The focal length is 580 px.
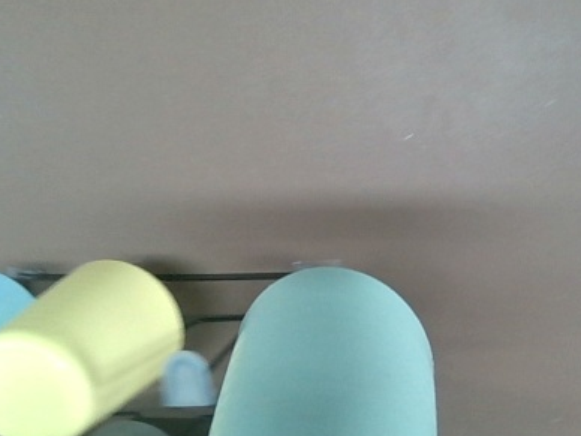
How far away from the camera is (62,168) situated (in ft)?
1.37

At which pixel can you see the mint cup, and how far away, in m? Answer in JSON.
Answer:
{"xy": [324, 396], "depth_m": 0.146}

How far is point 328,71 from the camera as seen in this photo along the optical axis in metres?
0.37

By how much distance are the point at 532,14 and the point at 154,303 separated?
0.903ft

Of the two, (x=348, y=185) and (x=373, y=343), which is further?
(x=348, y=185)

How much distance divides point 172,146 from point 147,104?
31 mm

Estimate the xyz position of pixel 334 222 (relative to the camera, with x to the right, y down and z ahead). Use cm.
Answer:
(3.0, 0.3, 38.5)

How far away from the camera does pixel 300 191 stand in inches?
15.23

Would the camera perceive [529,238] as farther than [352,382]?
Yes

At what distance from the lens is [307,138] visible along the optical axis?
38.1 cm

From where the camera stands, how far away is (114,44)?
39.6cm

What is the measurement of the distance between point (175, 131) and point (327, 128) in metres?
0.10

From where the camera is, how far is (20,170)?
423 mm

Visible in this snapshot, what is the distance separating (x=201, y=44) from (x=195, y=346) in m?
0.20

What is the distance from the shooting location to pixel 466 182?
1.196 feet

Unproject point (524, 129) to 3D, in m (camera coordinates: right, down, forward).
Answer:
(0.147, -0.056, 0.353)

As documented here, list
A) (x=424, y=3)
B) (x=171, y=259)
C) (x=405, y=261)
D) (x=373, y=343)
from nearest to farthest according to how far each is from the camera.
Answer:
(x=373, y=343), (x=424, y=3), (x=405, y=261), (x=171, y=259)

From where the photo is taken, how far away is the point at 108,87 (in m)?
0.40
